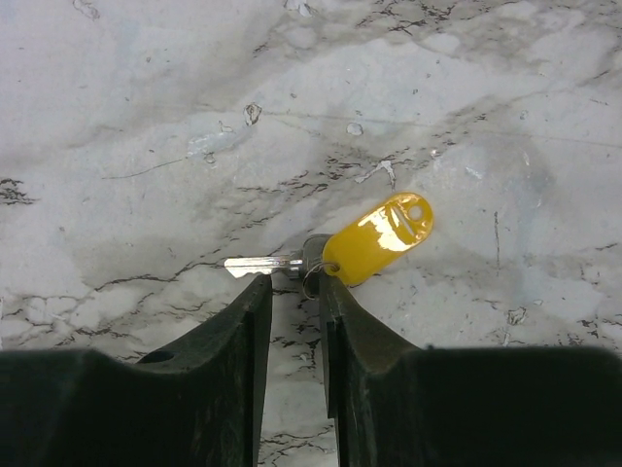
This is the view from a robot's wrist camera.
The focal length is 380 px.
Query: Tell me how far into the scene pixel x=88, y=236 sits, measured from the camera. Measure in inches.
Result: about 6.5 in
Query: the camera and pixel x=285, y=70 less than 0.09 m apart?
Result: no
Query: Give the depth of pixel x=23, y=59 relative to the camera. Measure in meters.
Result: about 0.155 m
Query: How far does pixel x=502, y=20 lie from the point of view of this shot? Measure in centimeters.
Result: about 14.5 cm
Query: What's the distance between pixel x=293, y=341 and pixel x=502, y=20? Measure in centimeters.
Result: about 15.3 cm
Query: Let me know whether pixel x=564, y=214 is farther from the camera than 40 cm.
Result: no
